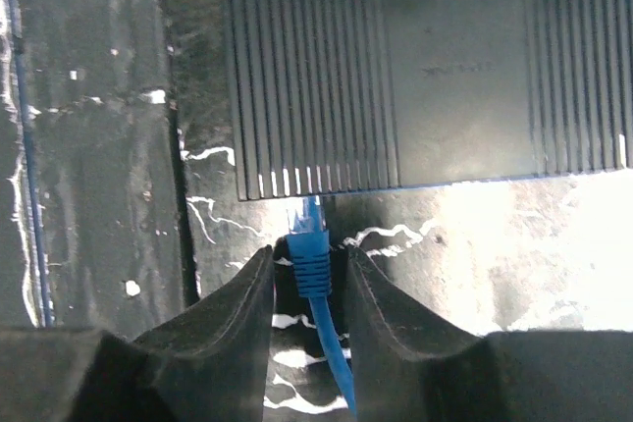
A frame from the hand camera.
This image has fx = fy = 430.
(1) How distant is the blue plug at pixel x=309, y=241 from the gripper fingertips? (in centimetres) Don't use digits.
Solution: one centimetre
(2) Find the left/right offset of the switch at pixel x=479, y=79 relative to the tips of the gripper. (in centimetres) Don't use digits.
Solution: six centimetres to the right
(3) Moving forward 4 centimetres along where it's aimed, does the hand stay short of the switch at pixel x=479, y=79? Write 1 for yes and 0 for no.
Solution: 0
